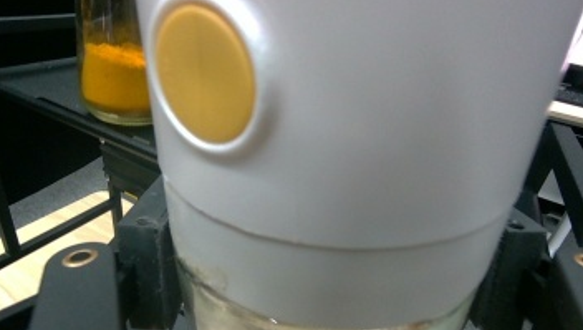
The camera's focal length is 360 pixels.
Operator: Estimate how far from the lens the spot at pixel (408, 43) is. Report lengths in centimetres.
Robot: 3.9
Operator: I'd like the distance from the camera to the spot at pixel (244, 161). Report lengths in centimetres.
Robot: 4.9
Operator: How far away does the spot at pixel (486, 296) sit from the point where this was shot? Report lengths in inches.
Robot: 3.1
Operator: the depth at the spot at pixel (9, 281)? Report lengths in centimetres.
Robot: 44.2
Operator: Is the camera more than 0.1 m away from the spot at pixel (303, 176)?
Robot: no
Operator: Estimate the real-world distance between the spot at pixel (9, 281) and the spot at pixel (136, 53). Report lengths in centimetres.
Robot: 42.8
